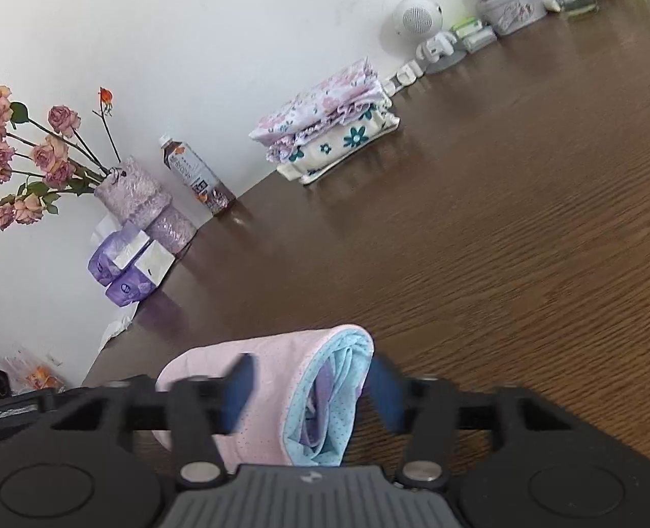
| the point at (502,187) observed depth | 23.9 centimetres. |
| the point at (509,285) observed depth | 18.0 centimetres. |
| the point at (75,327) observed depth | 126.9 centimetres. |
